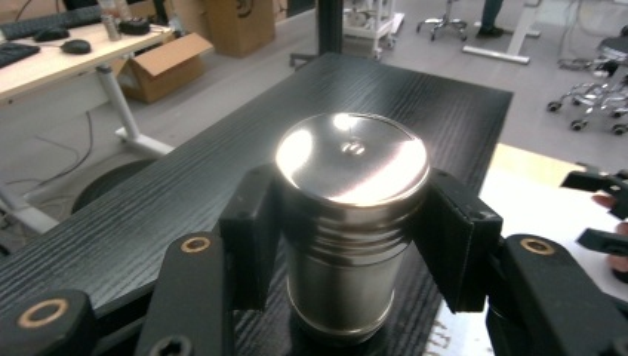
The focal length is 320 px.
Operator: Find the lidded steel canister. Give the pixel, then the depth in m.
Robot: (348,223), 0.07 m
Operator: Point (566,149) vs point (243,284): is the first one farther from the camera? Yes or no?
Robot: yes
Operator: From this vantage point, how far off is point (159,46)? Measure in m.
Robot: 1.97
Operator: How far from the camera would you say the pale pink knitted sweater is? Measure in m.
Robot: not in frame
